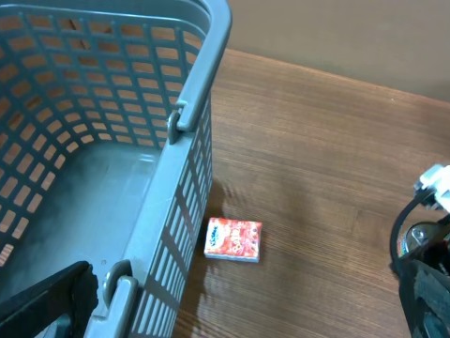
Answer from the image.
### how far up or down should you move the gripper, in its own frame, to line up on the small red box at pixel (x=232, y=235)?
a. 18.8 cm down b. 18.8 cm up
a

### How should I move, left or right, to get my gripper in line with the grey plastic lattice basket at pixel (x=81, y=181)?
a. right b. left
b

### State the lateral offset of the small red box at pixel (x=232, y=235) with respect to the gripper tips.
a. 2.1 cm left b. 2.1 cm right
a

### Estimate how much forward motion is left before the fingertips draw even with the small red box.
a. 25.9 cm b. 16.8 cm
a

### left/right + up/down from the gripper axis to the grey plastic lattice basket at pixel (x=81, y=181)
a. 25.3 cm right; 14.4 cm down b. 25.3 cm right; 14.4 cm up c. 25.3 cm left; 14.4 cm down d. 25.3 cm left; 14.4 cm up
c

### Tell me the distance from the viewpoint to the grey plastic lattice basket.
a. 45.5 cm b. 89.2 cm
a

